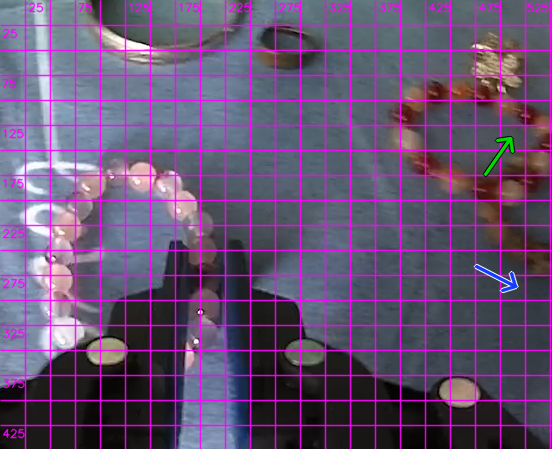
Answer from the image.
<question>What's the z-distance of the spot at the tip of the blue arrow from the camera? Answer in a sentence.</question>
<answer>It's roughly 14.4 centimeters from the lens.</answer>
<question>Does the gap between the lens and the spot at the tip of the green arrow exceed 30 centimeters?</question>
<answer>No</answer>
